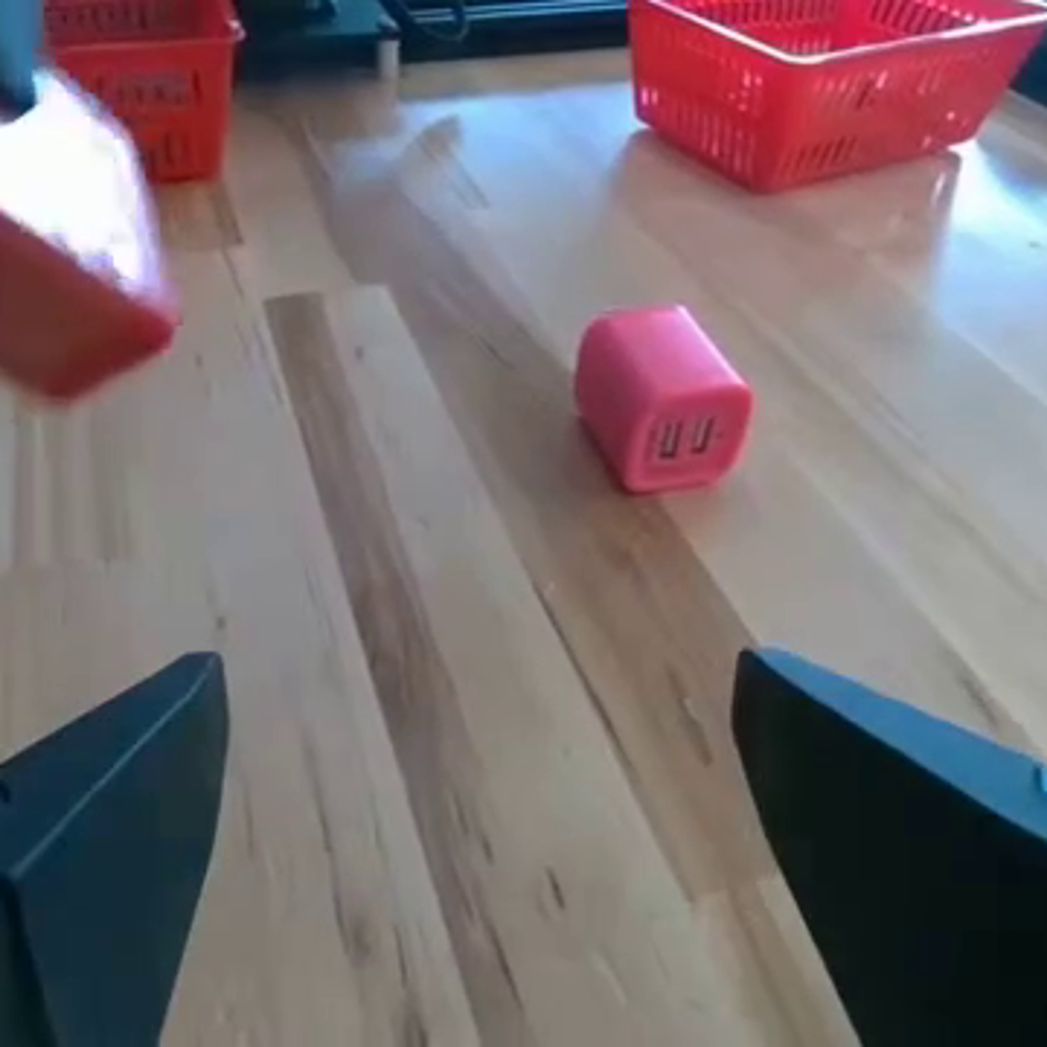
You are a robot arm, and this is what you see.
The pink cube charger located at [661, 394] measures 4.5 centimetres across.
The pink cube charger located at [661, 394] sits 23.3 centimetres from the camera.
